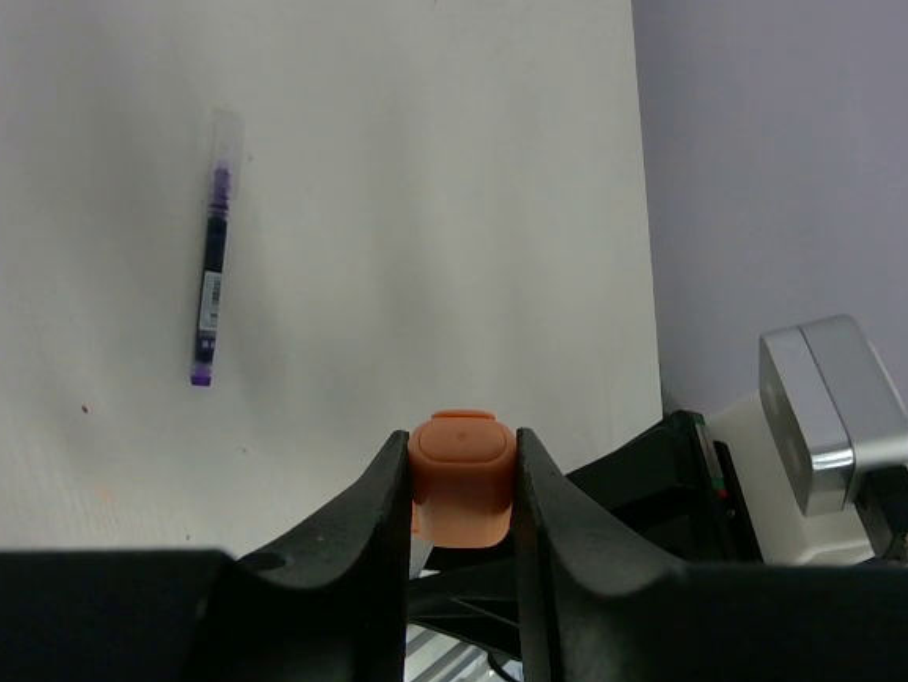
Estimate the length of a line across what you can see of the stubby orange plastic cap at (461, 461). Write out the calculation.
Physical span ≈ 3.3 cm
Edge pixels: (461, 410), (461, 547)
Span in pixels = 547 − 410 = 137 px
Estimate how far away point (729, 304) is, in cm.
69.4
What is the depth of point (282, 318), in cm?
35.0
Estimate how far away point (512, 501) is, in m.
0.134
